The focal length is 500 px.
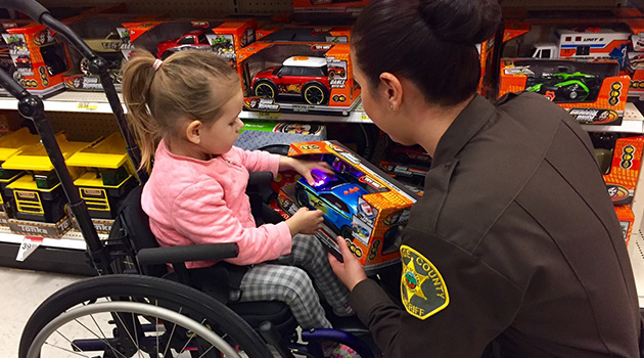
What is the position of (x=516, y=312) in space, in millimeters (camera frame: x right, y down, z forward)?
(325, 223, 836)

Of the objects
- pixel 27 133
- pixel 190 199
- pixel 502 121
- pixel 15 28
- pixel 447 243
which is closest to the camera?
pixel 447 243

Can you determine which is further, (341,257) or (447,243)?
(341,257)

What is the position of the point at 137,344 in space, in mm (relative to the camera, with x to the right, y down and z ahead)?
(-503, 450, 1365)

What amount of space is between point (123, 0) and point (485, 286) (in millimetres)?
2055

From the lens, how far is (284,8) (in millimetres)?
2090

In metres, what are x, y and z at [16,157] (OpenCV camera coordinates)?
(-1.27, -0.09, 2.09)

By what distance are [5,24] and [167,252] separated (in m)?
1.45

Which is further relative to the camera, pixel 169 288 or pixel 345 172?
pixel 345 172

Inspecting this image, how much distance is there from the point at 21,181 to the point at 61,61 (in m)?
0.53

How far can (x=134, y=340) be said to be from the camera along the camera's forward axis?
4.43 feet

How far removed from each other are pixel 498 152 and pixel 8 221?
2.12 m

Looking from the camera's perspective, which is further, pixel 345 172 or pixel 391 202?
pixel 345 172

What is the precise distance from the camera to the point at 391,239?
132 centimetres

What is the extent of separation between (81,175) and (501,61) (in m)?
1.71

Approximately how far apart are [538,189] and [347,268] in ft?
1.79

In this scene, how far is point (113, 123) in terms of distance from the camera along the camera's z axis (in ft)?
8.13

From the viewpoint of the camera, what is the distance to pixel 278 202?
5.23ft

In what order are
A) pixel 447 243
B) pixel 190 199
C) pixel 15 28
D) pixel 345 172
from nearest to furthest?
1. pixel 447 243
2. pixel 190 199
3. pixel 345 172
4. pixel 15 28

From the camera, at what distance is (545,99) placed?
3.52 feet

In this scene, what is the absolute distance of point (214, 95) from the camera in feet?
3.88

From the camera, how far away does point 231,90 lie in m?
1.21

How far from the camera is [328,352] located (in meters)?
1.49
